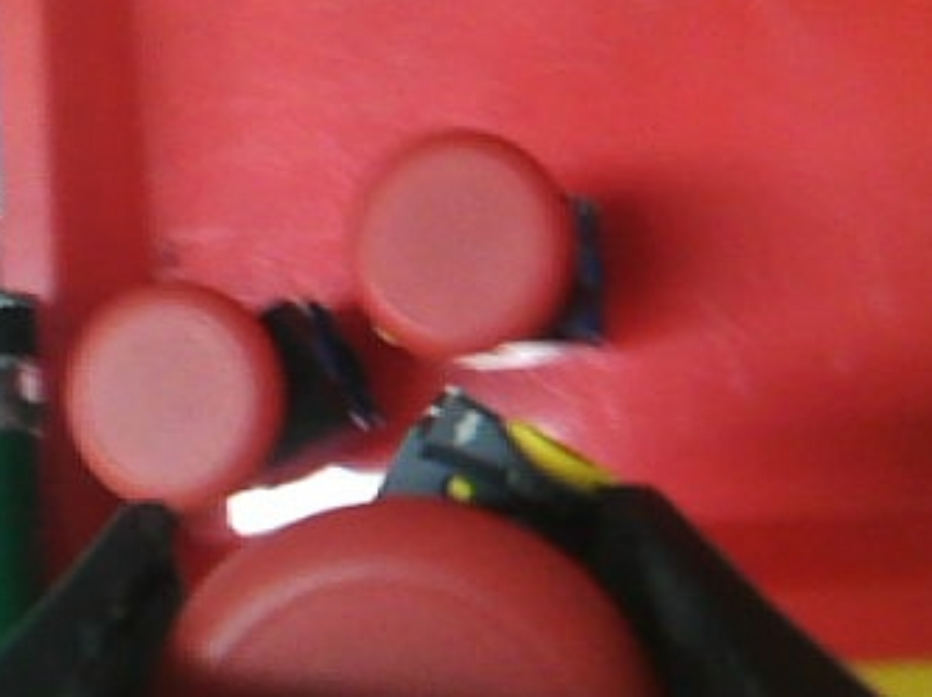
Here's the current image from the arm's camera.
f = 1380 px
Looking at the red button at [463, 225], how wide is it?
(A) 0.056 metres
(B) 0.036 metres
B
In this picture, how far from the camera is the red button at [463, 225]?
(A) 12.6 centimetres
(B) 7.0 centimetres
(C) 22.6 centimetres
C
